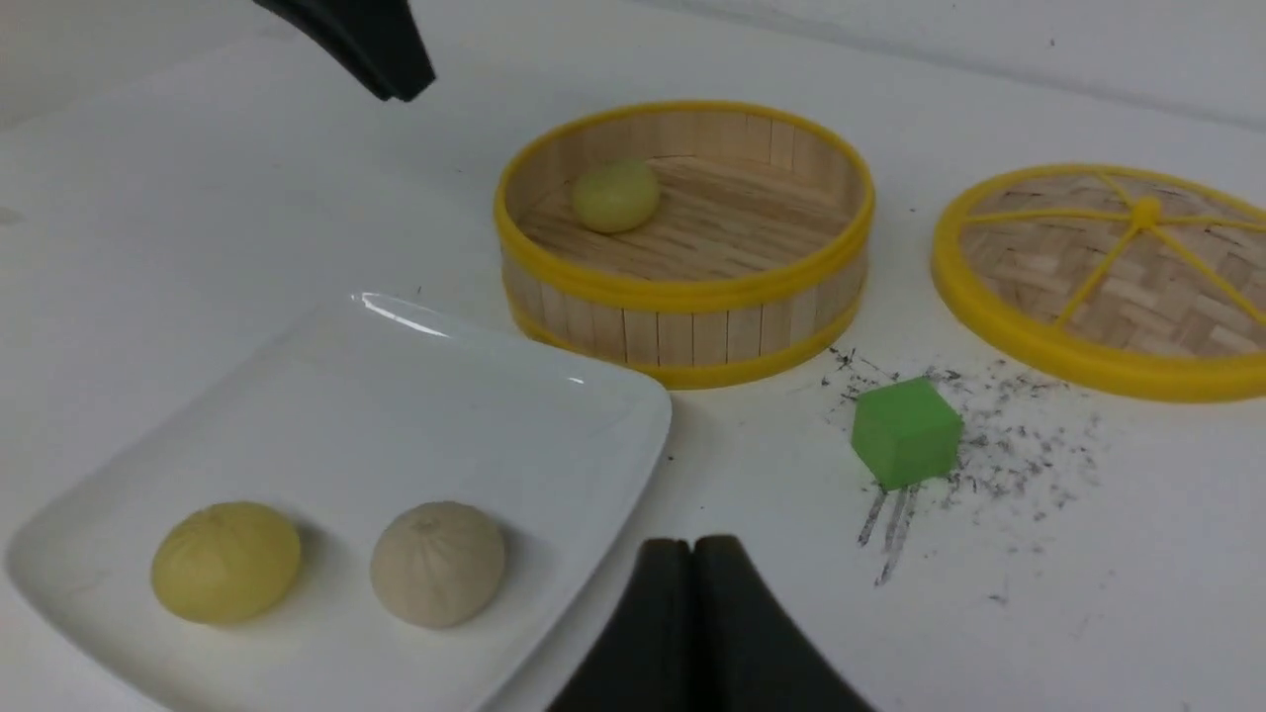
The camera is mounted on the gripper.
(1) Would you say the green cube or the flat woven lid is farther from the camera?
Solution: Of the pair the green cube and the flat woven lid, the one farther out is the flat woven lid.
(2) Grasp planning: width of the green cube (centimeters)?
Solution: The width of the green cube is 5.1 centimeters.
(3) Could you tell me the width of the bamboo steamer basket (centimeters)?
Solution: The bamboo steamer basket has a width of 19.8 centimeters.
(4) How wide do my fingers need to spread to hold the beige bun (centimeters)?
Solution: To fit around the beige bun, the fingers should spread 5.5 centimeters.
(5) Which of these is closer to the viewer: the beige bun or the bamboo steamer basket?
Solution: Between the beige bun and the bamboo steamer basket, the lens is nearest to the beige bun.
